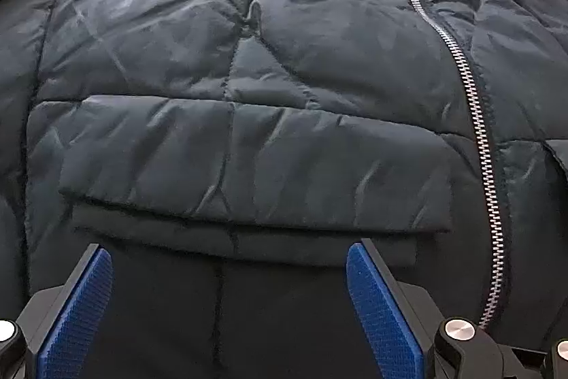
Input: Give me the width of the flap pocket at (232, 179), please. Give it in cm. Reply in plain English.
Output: I'd put it at 5.6 cm.
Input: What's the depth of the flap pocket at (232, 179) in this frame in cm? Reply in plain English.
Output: Depth: 14.1 cm.
